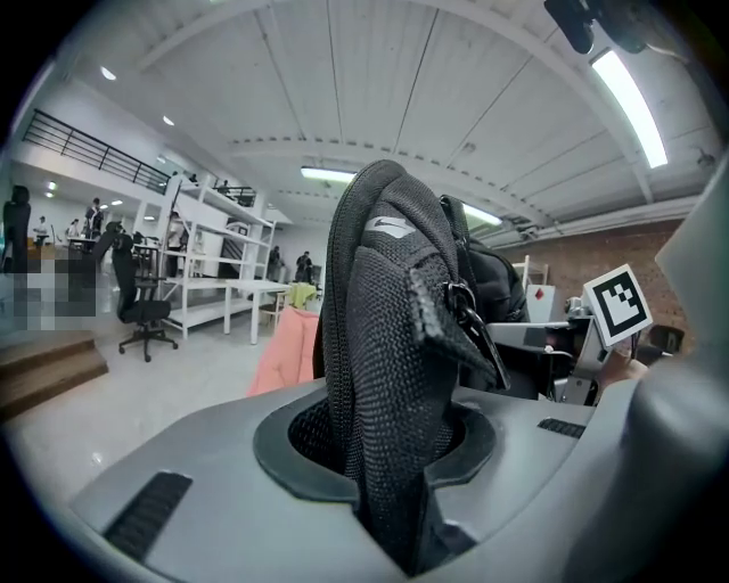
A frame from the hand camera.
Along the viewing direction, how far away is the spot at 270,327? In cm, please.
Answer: 271.3 cm from the camera.
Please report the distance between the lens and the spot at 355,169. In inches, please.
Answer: Estimated at 100.1 in.
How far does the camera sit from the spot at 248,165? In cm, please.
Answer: The camera is 258.9 cm from the spot at 248,165.
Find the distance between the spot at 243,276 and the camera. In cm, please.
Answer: 341.1 cm.
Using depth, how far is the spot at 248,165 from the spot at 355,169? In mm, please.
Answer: Looks like 2239 mm.
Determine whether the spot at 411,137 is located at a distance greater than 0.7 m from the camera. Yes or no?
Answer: yes
